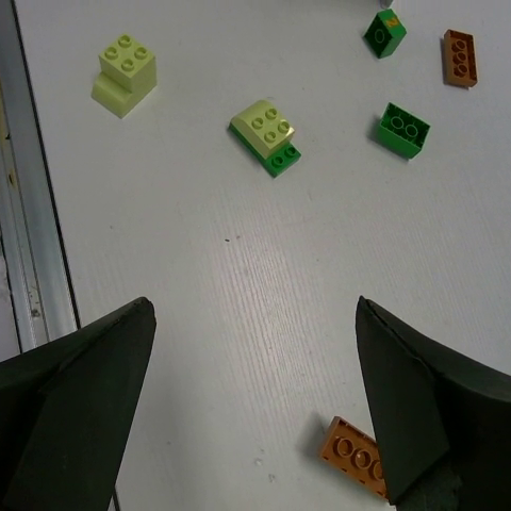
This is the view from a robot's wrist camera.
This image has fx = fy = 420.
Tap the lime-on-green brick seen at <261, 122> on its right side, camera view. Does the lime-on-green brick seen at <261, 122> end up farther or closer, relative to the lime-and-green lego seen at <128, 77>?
closer
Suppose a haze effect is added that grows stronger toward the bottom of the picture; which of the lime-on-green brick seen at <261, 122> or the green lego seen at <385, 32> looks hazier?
the lime-on-green brick
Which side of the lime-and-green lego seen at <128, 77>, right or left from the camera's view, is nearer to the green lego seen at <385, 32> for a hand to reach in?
right
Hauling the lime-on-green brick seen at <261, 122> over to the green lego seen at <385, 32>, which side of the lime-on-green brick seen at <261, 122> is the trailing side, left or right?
left
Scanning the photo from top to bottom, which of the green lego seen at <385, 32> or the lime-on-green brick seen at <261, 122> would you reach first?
the green lego
